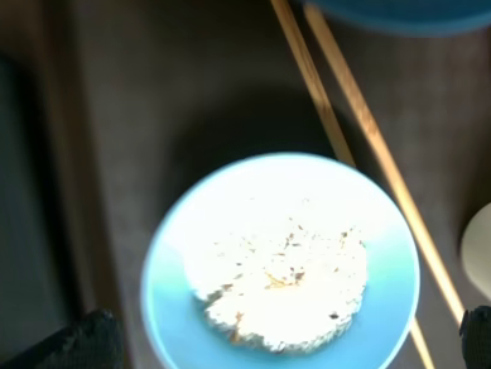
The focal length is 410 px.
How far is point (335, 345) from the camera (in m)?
0.213
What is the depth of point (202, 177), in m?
0.213
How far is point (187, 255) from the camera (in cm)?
21.2
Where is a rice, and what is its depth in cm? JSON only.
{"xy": [280, 286], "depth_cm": 22.1}
